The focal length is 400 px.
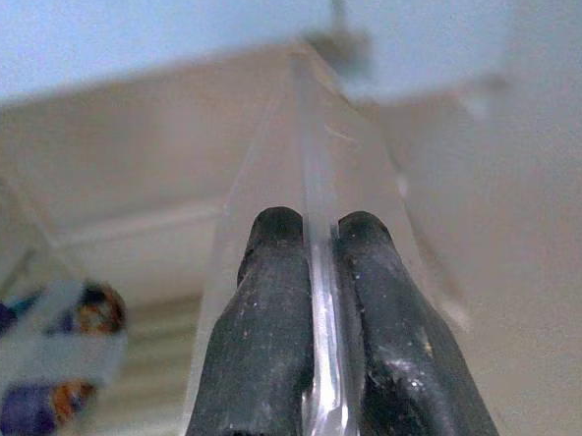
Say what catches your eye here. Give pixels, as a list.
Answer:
- clear plastic panel [315,169]

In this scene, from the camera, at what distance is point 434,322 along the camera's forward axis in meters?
0.06

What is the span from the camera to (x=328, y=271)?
0.07m

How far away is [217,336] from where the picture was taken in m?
0.06

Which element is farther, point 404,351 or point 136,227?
point 136,227

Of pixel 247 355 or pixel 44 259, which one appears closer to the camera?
pixel 247 355

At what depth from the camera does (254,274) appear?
0.07 m

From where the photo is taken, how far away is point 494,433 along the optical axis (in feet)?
0.18

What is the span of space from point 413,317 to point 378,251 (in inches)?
0.59

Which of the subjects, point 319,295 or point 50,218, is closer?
point 319,295

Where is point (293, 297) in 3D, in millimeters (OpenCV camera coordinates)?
(0, 13, 64)

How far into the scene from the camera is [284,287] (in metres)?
0.06

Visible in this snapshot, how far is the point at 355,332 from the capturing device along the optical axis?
0.205ft

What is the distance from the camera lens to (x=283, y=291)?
6.4cm

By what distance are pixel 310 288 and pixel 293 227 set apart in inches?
0.65

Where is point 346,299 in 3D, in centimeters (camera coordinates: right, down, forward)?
(0.9, 1.4, 6.7)
